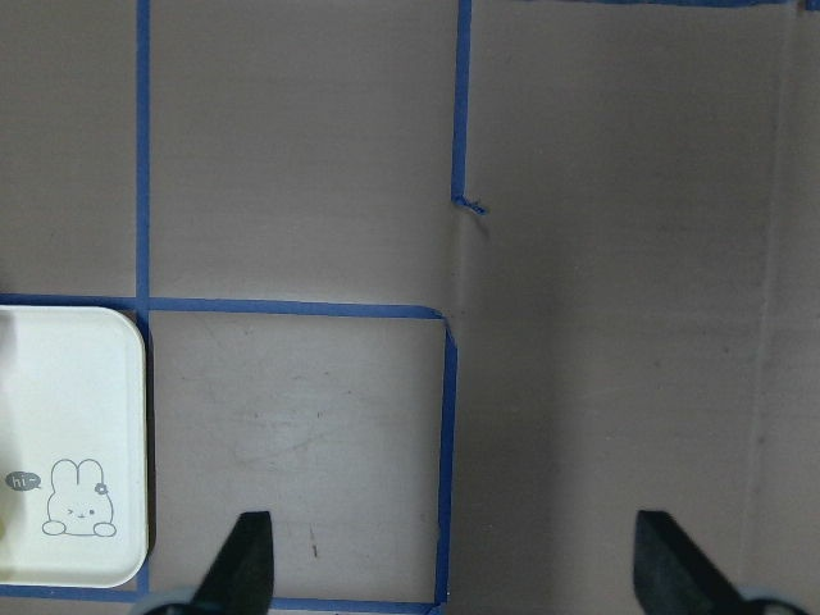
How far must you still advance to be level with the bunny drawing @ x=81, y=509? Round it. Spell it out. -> Thirty centimetres.
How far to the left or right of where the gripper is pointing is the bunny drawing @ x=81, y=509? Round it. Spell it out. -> Left by twenty-eight centimetres.
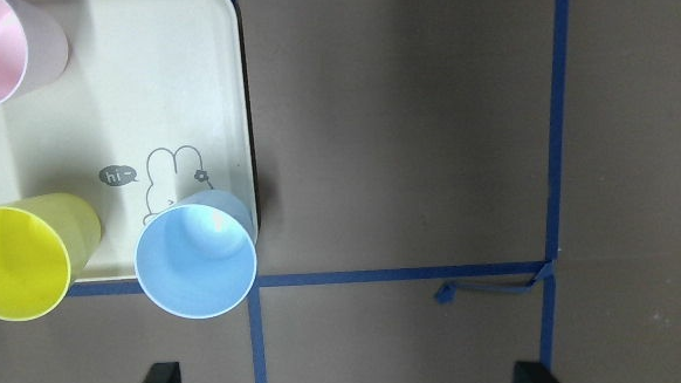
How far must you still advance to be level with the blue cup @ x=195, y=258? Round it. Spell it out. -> Twenty-five centimetres.
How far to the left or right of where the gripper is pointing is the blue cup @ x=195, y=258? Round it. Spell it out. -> Left by ten centimetres.
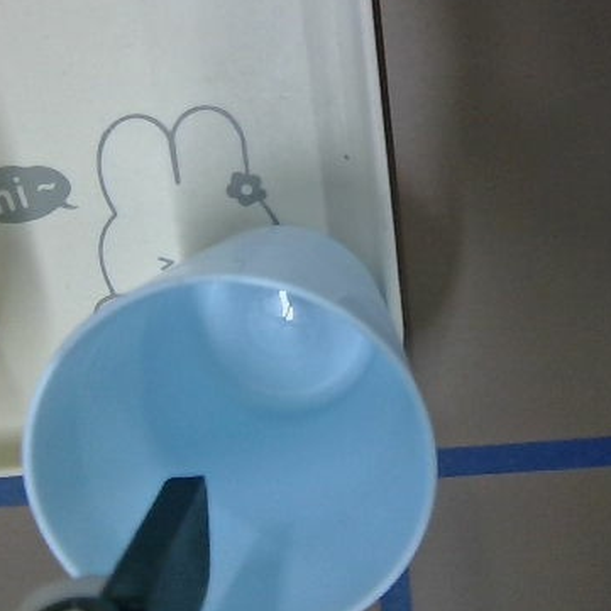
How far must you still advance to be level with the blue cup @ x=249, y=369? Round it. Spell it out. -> Seven centimetres.
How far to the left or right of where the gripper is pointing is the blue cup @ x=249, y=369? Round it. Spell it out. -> Left by five centimetres.
